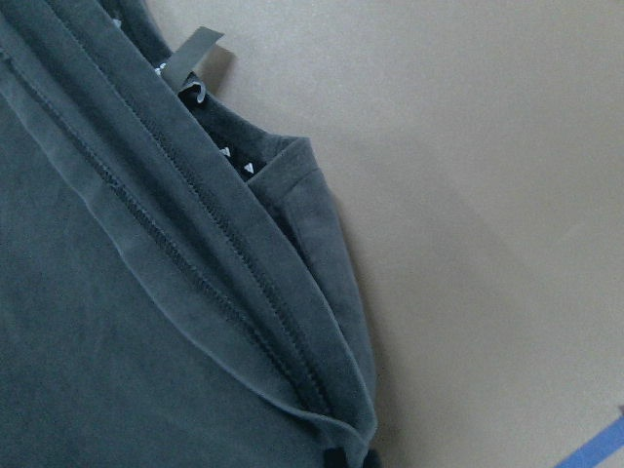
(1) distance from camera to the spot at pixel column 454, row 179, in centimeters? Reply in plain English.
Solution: The z-distance from the camera to the spot at pixel column 454, row 179 is 21.6 centimeters.
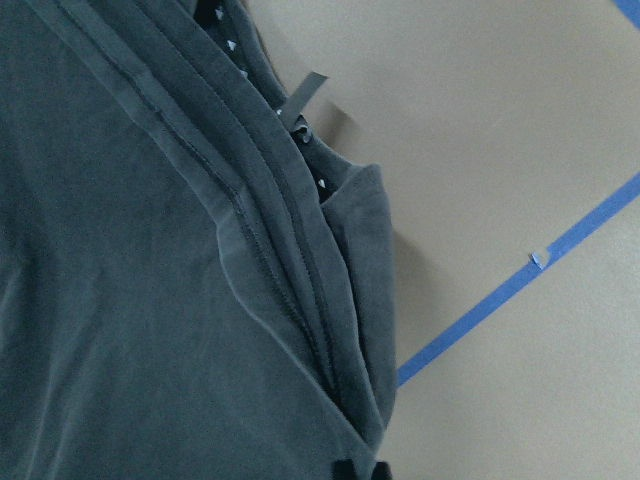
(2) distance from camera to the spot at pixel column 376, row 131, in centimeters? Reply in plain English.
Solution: The z-distance from the camera to the spot at pixel column 376, row 131 is 28.5 centimeters.
